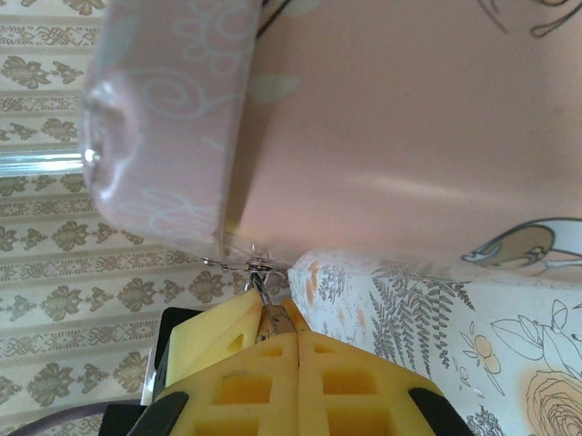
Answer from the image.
Give me the range from the camera to the spot at (417, 321). I need it in mm. No need to be exact.
approximately 219 millimeters
Distance from camera: which is greater, the spot at (434, 322) or the spot at (472, 390)?
the spot at (434, 322)
What's the distance to the spot at (367, 331) from the camera position? I need it in mm. No need to be exact.
approximately 300 millimeters
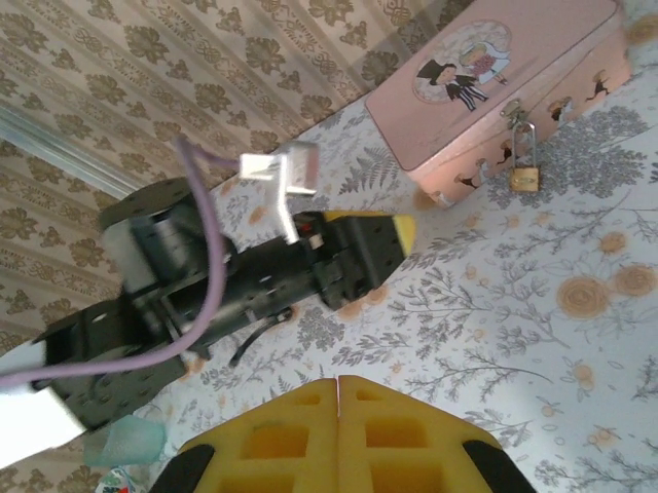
Give me the range from the camera to the spot at (459, 38). I need it in mm. No need to be exact.
approximately 476 millimeters
Distance from camera: which is greater, the spot at (192, 429) or the spot at (451, 75)?
the spot at (192, 429)
What's the distance to the spot at (126, 285) from the camera position? I need it in mm. No need to be exact.
approximately 266 millimeters
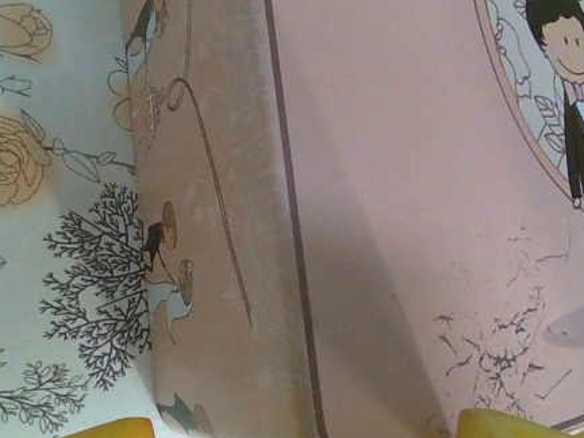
Give me the range from the camera to the spot at (467, 390). I need it in mm. No need to be exact.
approximately 98 millimeters
Distance from camera: which is greater, the spot at (292, 264) or the spot at (42, 358)?
the spot at (42, 358)
What's the distance to the spot at (349, 141) from the camera position? I need it in mm. No need to be exact.
approximately 98 millimeters
